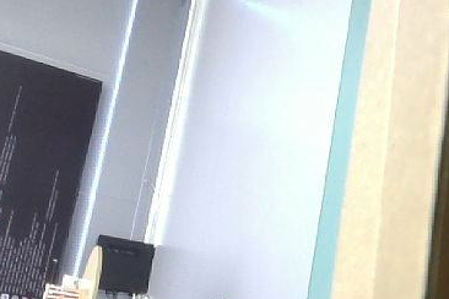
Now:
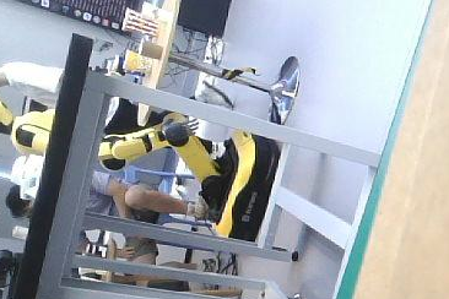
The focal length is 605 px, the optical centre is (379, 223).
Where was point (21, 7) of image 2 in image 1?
out of view
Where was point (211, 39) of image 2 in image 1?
[135, 297]
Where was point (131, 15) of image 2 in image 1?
[51, 289]
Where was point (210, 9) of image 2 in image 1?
[132, 269]
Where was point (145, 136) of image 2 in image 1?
out of view
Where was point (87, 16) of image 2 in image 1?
[5, 297]
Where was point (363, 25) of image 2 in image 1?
[281, 261]
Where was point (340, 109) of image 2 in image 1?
out of view
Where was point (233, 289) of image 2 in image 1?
out of view
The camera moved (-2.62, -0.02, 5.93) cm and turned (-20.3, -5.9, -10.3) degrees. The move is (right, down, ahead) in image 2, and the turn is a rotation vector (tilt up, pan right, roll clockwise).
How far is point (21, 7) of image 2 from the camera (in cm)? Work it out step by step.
Same point in image 1: out of view, so can't triangulate
Estimated depth: about 358.4 cm
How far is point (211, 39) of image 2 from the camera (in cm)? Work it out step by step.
Same point in image 1: (135, 297)
Lens distortion: small
Without the rotation = (135, 297) rotated by (20.3, 5.9, 10.3) degrees = (209, 42)
Parallax in y = 42 - 39 = 3 px, too small to triangulate
Estimated depth: about 360.4 cm
